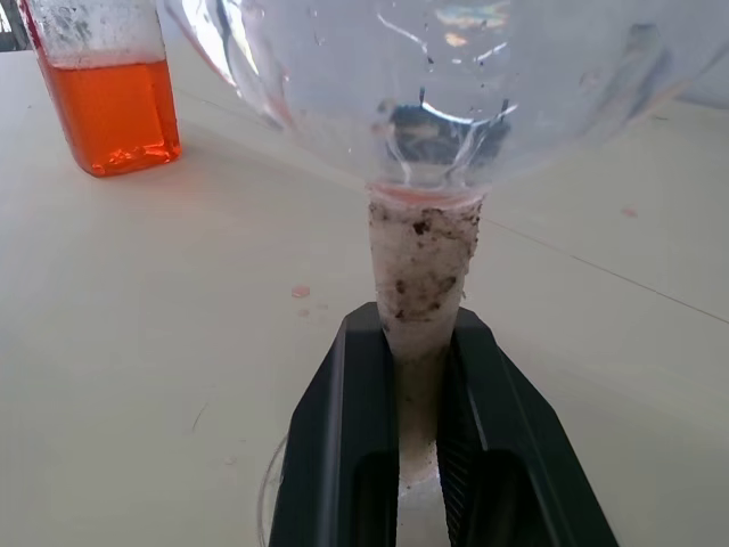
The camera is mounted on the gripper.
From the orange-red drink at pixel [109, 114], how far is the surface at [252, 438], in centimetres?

20.6 cm.

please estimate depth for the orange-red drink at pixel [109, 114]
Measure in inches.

9.4 in.

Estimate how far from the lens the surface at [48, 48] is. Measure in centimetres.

21.3 cm.

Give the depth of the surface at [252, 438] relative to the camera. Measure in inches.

4.7 in.

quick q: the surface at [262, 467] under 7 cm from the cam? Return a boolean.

False

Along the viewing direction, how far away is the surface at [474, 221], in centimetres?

6.2 cm.

